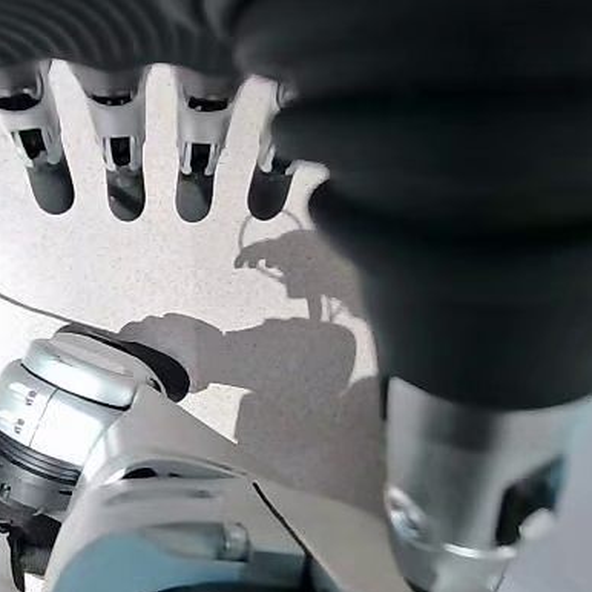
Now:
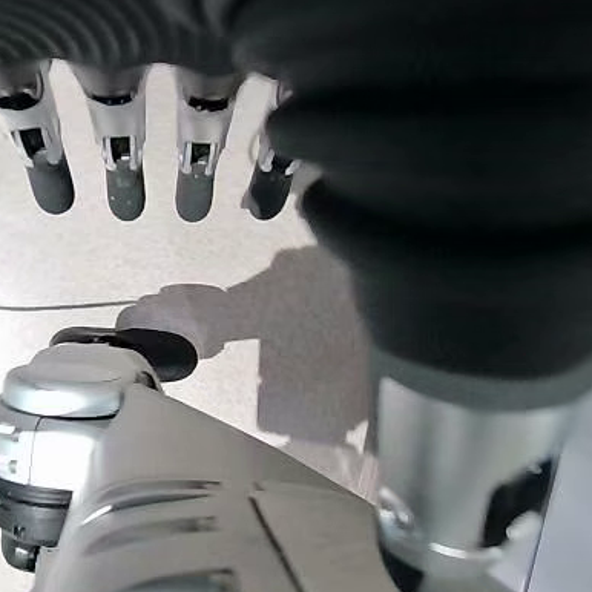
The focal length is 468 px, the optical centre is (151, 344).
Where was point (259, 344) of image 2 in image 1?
[247, 393]
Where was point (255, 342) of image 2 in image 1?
[242, 391]
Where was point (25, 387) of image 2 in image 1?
[48, 357]
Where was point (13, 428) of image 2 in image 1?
[28, 391]
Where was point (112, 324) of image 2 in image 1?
[117, 333]
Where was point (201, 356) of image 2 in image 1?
[192, 387]
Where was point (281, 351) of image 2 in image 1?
[267, 404]
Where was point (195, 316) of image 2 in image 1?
[196, 349]
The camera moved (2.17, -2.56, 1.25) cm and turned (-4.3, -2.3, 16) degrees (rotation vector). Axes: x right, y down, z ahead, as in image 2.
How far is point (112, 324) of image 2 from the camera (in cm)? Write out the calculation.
Match in image 1: (117, 333)
Lens distortion: small
Without the rotation = (117, 333) rotated by (4.3, 2.3, -16) degrees = (129, 305)
Disparity in y = 305 - 324 = -19 px
Pixels from centre = 305 - 344 = -39 px
Depth = (focal length · move down - pixels from centre · move ahead) / disparity = (468 · (-2.56) - (-39) · 1.25) / (-19) = (-1198.08 - (-48.75)) / (-19) = -1149.33 / (-19) = 60.5 cm
